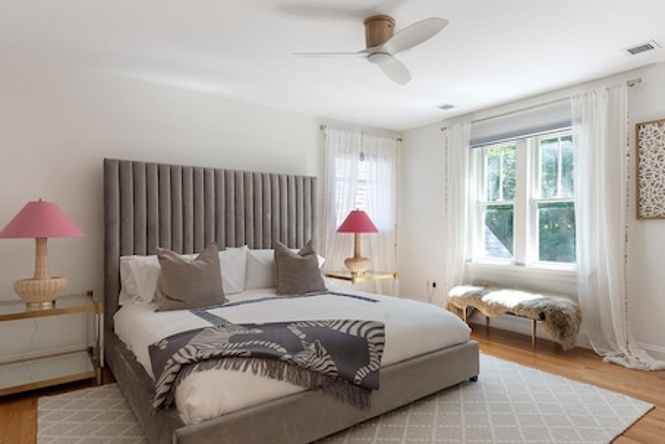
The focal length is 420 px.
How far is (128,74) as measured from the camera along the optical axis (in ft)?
12.2

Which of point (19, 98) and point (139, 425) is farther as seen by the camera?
point (19, 98)

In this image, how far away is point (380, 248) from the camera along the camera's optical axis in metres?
5.41

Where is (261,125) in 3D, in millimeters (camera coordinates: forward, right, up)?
(4609, -759, 1049)

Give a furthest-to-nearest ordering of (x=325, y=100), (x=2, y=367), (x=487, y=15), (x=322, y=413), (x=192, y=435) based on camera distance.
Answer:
(x=325, y=100)
(x=2, y=367)
(x=487, y=15)
(x=322, y=413)
(x=192, y=435)

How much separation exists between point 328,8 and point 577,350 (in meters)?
3.56

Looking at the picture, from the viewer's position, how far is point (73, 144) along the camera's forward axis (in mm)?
3590

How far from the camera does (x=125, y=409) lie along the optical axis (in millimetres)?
2667

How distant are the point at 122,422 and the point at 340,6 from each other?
275cm

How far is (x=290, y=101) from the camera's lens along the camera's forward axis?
4.46 m

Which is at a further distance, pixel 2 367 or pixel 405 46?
pixel 2 367

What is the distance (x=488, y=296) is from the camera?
13.5ft

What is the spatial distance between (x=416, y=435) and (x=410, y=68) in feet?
8.97

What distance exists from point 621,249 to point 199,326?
3.41 meters

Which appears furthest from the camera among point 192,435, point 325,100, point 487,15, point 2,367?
point 325,100

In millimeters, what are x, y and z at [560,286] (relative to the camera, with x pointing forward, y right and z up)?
(3988, 2254, -637)

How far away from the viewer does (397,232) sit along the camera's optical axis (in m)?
5.64

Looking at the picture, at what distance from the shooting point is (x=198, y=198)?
13.0 ft

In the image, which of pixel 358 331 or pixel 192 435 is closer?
pixel 192 435

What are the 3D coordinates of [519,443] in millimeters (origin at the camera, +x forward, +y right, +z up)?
(2142, 992, -1172)

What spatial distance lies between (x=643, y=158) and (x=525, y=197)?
116cm

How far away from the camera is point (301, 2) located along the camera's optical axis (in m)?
2.45

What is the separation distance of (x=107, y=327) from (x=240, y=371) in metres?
2.03
